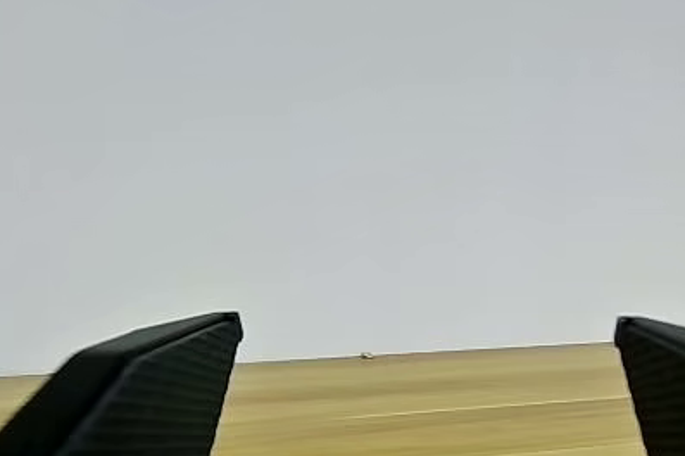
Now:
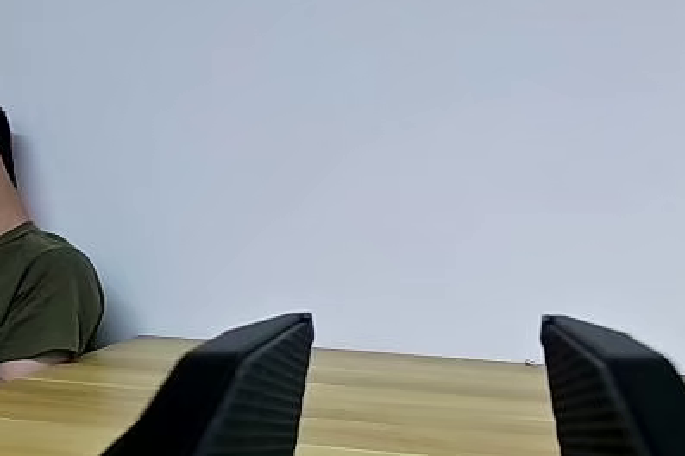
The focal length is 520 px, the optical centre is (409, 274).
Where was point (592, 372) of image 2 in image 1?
on the gripper
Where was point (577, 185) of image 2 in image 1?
[393, 164]
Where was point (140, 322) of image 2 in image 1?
out of view
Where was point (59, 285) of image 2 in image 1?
out of view
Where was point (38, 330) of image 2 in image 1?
out of view
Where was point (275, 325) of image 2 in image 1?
on the gripper
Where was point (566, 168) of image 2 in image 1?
[381, 146]
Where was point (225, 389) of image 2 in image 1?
on the gripper
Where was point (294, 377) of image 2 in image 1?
on the gripper
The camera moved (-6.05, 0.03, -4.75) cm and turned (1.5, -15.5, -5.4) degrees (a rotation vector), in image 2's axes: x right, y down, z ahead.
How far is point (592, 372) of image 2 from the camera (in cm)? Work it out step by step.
Same point in image 1: it moves with the camera, so can't triangulate
Depth ≈ 7.3 cm
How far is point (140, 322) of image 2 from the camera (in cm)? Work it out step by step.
Same point in image 1: out of view, so can't triangulate
Depth ≈ 94.2 cm
